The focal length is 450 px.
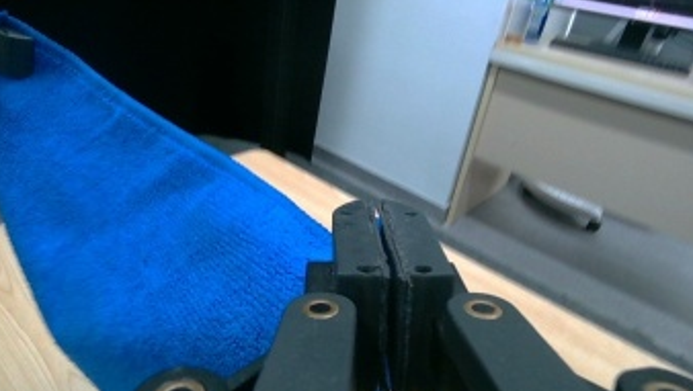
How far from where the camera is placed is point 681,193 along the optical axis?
4.387ft

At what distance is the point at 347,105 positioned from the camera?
2.021 meters

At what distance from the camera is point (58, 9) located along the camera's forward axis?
1.152 meters

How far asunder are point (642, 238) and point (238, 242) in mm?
2274

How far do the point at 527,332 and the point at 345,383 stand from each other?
2.8 centimetres

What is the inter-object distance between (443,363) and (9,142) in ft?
0.799

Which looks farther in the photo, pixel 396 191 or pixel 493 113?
pixel 396 191

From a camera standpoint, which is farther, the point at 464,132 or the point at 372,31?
the point at 372,31

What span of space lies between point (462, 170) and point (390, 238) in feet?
5.687

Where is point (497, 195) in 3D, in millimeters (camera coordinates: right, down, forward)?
(725, 1, 2165)

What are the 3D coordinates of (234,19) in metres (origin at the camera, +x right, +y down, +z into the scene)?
(-0.405, -0.638, 1.615)

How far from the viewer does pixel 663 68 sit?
1.447 m

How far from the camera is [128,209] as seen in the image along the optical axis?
185 mm

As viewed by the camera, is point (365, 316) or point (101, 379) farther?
point (101, 379)

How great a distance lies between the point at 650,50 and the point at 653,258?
2.788 ft

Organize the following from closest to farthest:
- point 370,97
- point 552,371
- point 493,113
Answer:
point 552,371, point 493,113, point 370,97

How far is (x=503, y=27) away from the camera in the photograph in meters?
1.505

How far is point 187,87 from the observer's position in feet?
5.168

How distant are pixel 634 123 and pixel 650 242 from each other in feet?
2.825

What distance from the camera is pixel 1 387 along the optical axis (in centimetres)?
37.1

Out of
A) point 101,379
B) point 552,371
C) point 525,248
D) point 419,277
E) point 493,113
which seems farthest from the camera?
point 525,248

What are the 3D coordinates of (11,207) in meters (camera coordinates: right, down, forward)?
(-0.158, 0.006, 0.204)

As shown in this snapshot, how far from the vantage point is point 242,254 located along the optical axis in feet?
0.512
